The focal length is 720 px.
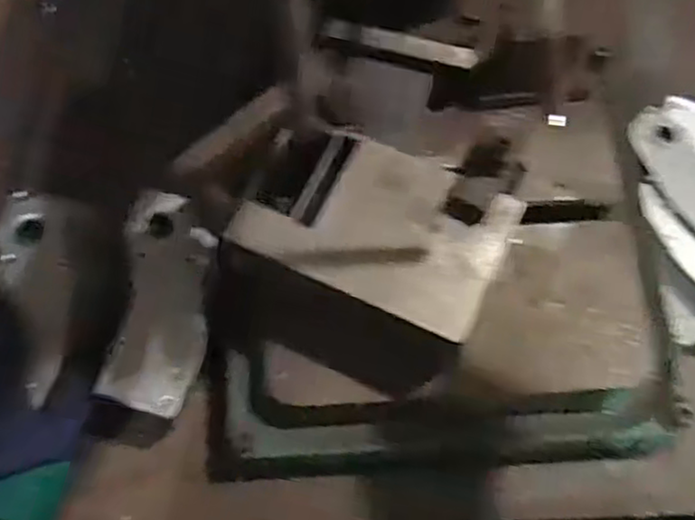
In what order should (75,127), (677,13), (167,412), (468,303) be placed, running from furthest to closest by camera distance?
1. (677,13)
2. (75,127)
3. (167,412)
4. (468,303)

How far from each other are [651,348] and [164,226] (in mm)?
397

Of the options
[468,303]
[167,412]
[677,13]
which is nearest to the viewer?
[468,303]

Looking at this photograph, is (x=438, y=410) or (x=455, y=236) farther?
(x=438, y=410)

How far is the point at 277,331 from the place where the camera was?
586 millimetres

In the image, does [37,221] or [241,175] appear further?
[37,221]

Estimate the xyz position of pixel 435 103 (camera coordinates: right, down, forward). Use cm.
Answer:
(7.5, -13.4, 61.7)

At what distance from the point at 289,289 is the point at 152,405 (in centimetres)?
13.9

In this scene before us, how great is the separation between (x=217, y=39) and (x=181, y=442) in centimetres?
40.8

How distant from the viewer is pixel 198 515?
2.017ft

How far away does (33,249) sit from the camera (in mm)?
579

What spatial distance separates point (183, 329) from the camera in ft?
1.891

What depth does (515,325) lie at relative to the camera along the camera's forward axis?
565 millimetres

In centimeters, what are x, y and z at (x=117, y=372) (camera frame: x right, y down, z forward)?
(-17.8, 8.7, 55.6)

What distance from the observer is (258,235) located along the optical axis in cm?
50.2

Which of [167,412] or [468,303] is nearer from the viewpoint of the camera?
[468,303]

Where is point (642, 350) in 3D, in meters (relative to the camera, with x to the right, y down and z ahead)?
(0.227, 0.070, 0.555)

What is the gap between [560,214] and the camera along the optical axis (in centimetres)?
61.9

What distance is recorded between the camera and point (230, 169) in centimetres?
51.1

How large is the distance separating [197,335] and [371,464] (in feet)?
0.581

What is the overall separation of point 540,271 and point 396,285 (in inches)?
5.50

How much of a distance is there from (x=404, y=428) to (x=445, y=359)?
0.066 m

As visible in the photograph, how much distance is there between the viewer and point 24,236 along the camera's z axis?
57.9 centimetres
